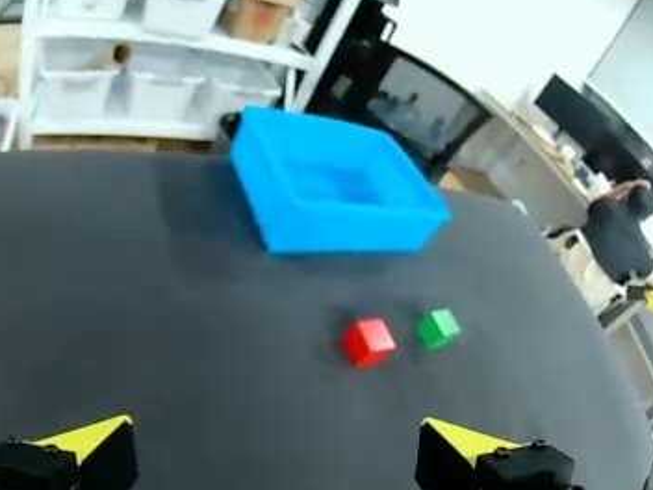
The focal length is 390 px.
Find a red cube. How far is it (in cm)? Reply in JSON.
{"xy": [368, 344], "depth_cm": 31.8}
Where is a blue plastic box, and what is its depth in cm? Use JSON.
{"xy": [331, 186], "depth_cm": 49.7}
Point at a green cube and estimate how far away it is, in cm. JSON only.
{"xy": [438, 327], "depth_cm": 37.0}
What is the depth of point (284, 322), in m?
0.34
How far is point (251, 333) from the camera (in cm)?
31.5
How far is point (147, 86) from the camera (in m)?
1.27
